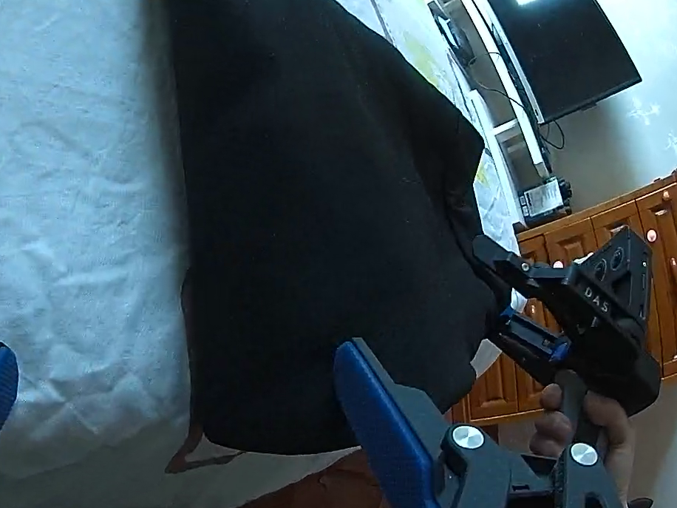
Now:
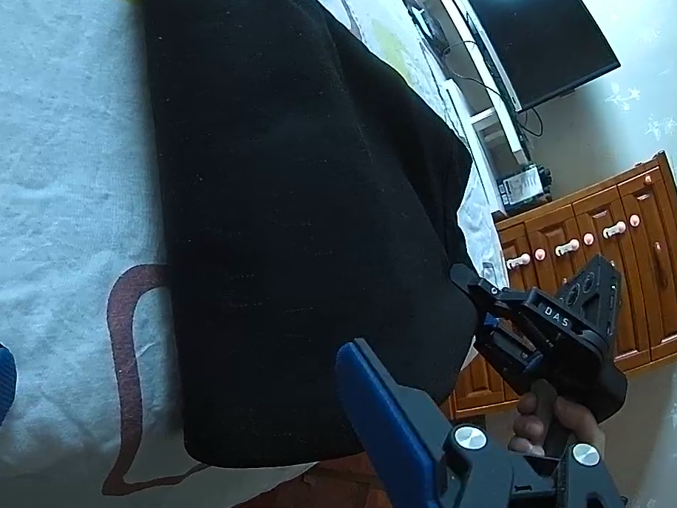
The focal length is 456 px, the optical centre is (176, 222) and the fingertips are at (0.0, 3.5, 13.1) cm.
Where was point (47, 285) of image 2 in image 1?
[134, 269]
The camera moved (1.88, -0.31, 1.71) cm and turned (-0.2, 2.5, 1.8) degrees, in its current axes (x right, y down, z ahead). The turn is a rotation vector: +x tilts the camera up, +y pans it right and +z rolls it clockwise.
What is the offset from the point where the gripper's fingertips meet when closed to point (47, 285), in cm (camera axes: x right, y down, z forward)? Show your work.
Match in image 1: (134, 269)
Lens distortion: small
Corrected for the turn = (134, 269) rotated by (0.2, -2.5, -1.8) degrees = (115, 269)
Parallax in x = 115 − 47 = 68 px
Pixels from centre = 115 − 176 = -61 px
Depth = (focal length × move right − pixels from centre × move ahead) / parallax = (456 × 1.88 − (-61) × 1.71) / 68 = (857.28 − (-104.31)) / 68 = 961.59 / 68 = 14.1 cm
Right of the camera = (x − centre x) × depth / focal length = (47 − 176) × 14.1 / 456 = -4.0 cm
Down from the camera = (y − centre y) × depth / focal length = (285 − 222) × 14.1 / 456 = 1.9 cm
Offset = (right, down, depth) − fingertips = (-4.0, 1.9, 14.1) − (0.0, 3.5, 13.1) = (-4.0, -1.6, 1.0) cm
Would the fingertips close on that exact spot? maybe
